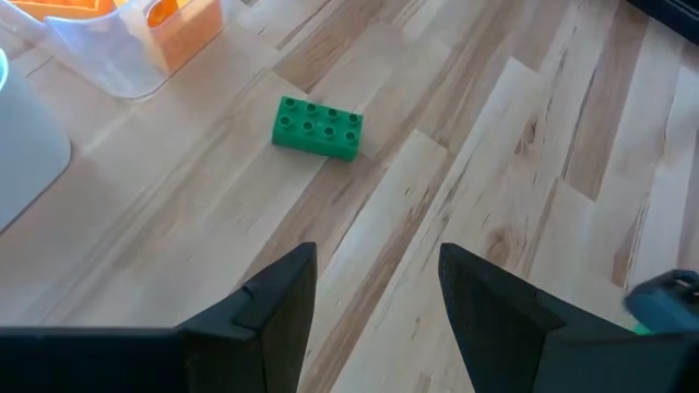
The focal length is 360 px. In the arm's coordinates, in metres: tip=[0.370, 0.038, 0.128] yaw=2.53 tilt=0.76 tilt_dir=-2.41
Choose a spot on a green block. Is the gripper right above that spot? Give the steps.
Green block: pixel (317, 129)
Spot straight below the gripper: (322, 306)
Error right in the picture: about -0.010 m
Error up in the picture: about 0.125 m
Picture right, in the arm's axes = (cos(yaw), sin(yaw)) = (cos(2.53), sin(2.53)) = (-0.819, 0.574)
Picture up, in the arm's axes = (-sin(yaw), cos(yaw)) = (-0.574, -0.819)
Move = error right * picture right + error up * picture up = -0.010 * (-0.819, 0.574) + 0.125 * (-0.574, -0.819) = (-0.064, -0.108) m
Goal = tip + move = (0.370, 0.038) + (-0.064, -0.108) = (0.306, -0.070) m
Length of the move = sqrt((-0.064)^2 + (-0.108)^2) = 0.126 m
Lined up (within 0.02 m)? 0.126 >= 0.02, so no
